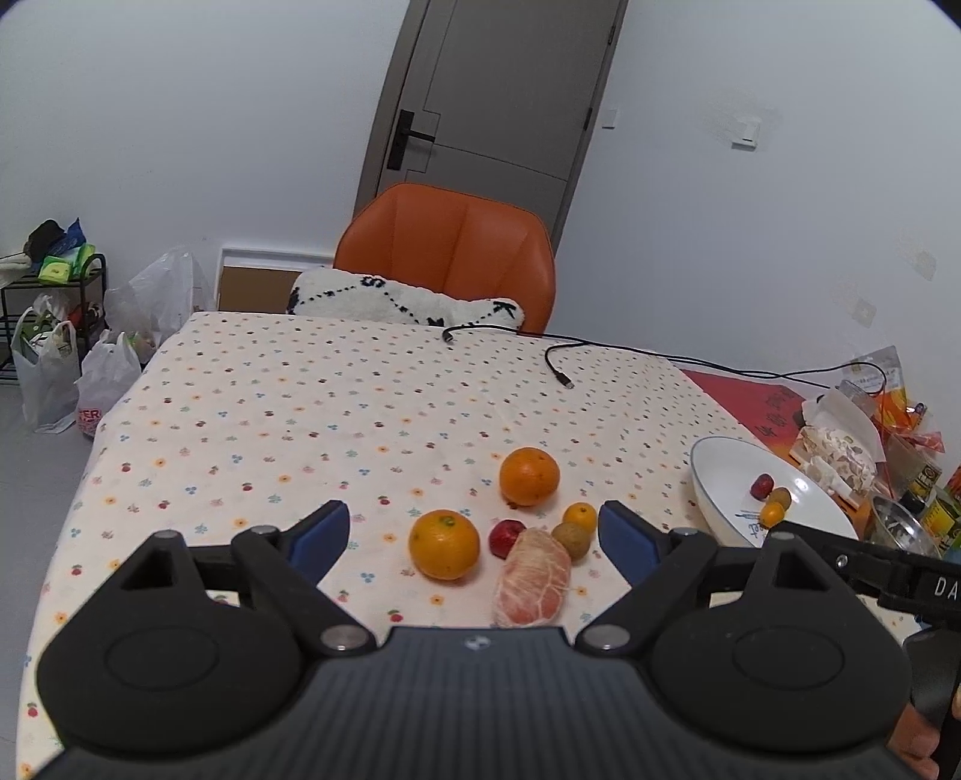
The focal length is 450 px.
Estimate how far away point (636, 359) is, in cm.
67.6
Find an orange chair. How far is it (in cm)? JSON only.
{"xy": [448, 252], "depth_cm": 96.8}
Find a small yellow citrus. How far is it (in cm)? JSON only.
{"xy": [580, 518], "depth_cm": 28.3}
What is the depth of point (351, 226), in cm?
88.1
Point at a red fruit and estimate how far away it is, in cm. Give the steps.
Location: (506, 537)
Edges: (492, 553), (515, 519)
Size in pixels = √((515 − 492)² + (553 − 519)²) = 41 px
Real size ≈ 2.5 cm
Distance from the camera = focal length × real size / size in pixels = 450 × 2.5 / 41 = 27.4 cm
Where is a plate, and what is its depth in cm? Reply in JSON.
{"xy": [721, 480], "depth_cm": 38.7}
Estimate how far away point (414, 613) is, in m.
0.211
